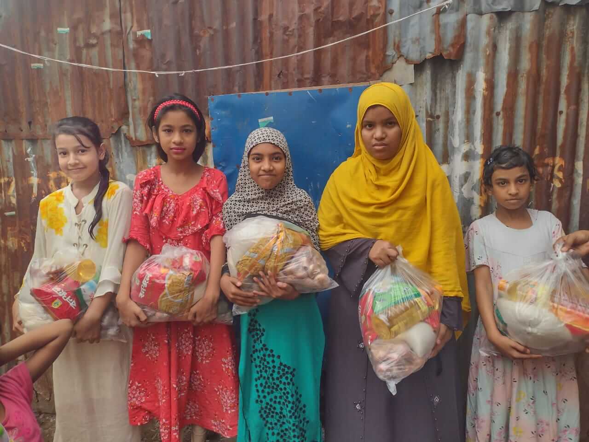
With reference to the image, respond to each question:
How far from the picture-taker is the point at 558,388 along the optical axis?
2023mm

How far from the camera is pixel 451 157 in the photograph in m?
2.67

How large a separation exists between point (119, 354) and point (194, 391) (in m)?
0.49

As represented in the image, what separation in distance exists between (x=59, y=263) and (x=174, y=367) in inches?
32.9

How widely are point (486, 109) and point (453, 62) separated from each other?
38 centimetres

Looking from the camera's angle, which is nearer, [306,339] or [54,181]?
[306,339]

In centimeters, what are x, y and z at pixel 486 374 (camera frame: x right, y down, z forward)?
(104, 83, 211)

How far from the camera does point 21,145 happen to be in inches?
133

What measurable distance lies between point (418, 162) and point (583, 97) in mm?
1379

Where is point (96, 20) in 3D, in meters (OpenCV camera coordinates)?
(-1.60, -1.63, 3.15)

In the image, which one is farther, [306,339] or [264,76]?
[264,76]

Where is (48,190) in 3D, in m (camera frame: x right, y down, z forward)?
(-2.16, -0.27, 3.41)

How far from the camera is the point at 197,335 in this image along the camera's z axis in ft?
7.29

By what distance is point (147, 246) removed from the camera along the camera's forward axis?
215 cm

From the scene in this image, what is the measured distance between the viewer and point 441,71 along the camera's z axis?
262cm

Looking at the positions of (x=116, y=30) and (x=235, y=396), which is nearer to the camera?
(x=235, y=396)

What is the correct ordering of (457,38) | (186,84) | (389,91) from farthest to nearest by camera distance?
1. (186,84)
2. (457,38)
3. (389,91)

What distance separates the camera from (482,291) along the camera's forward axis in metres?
2.12

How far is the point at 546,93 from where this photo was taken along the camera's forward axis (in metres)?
2.48

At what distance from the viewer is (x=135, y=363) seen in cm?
223

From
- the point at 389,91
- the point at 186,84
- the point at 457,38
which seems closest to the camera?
the point at 389,91

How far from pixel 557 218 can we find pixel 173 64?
2.94m

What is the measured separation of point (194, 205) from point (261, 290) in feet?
2.10
